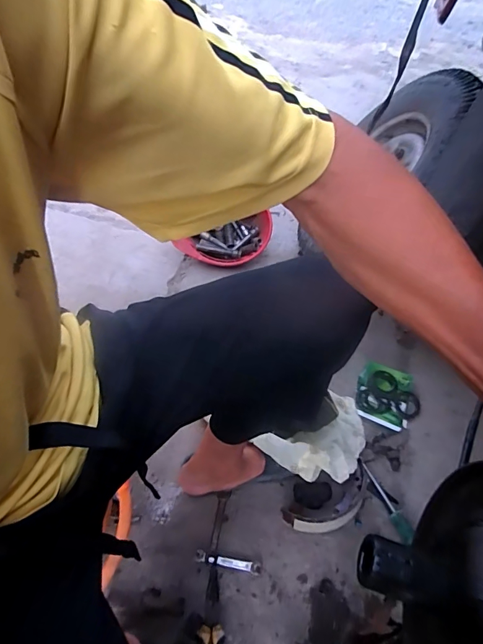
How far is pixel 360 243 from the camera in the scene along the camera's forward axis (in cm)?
31.6

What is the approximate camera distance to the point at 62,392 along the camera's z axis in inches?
16.96

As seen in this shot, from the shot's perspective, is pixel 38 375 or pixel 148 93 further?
pixel 38 375

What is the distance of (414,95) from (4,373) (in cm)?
112.8

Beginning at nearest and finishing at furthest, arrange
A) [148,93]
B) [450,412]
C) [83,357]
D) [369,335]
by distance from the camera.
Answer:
[148,93], [83,357], [450,412], [369,335]

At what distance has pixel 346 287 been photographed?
520 mm

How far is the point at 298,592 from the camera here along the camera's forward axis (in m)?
0.707

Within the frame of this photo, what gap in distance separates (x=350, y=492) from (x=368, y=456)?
0.106 m

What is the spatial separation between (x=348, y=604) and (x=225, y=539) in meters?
0.230

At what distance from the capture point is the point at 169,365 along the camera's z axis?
0.501m

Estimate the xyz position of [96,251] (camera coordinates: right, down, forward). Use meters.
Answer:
(-0.429, -0.208, 1.228)

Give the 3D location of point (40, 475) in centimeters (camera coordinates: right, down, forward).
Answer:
(-19.4, 14.8, 40.1)

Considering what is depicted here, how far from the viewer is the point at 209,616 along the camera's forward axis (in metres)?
0.676

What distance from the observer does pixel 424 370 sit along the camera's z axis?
1019 mm

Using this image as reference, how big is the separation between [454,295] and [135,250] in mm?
1034

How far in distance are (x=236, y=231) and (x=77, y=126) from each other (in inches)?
39.42

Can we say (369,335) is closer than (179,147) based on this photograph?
No

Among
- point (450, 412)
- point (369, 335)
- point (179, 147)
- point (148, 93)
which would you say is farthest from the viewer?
point (369, 335)

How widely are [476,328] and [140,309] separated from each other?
39.8cm

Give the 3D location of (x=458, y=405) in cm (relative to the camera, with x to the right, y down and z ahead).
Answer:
(50.3, 19.3, 96.0)

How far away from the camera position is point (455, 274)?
0.297 metres

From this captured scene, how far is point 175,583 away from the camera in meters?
0.702

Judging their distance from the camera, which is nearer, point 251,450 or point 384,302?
point 384,302
